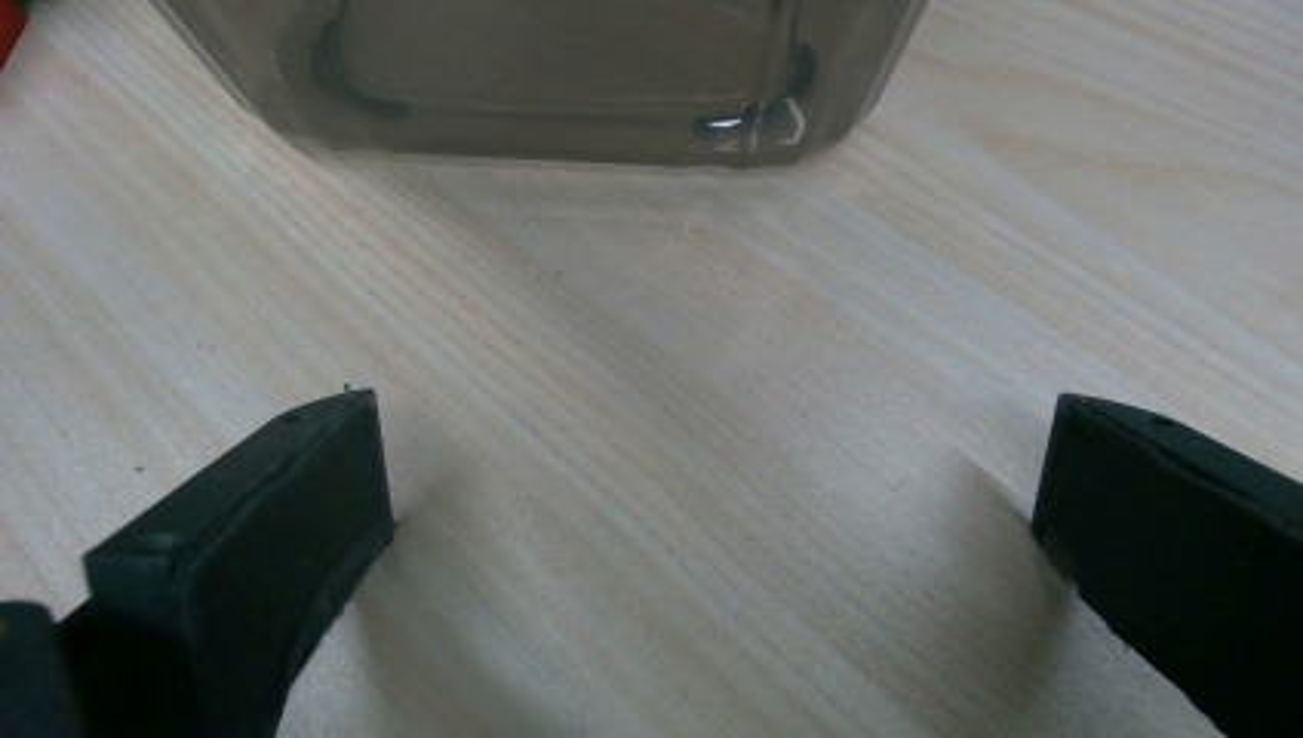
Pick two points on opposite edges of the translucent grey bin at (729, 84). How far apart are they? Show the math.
Actual span ≈ 13.8 cm
Opposite edges: (225, 83), (883, 83)
Apparent span = 883 − 225 = 658 px
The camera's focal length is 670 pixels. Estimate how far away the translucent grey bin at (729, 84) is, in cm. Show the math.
Depth = focal length × actual span ÷ apparent span = 670 × 13.8 ÷ 658 = 14.1 cm
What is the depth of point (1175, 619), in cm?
6.6
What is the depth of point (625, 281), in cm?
11.8
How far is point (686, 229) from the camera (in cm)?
12.3
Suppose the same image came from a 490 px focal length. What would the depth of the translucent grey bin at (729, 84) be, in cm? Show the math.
Depth = focal length × actual span ÷ apparent span = 490 × 13.8 ÷ 658 = 10.3 cm
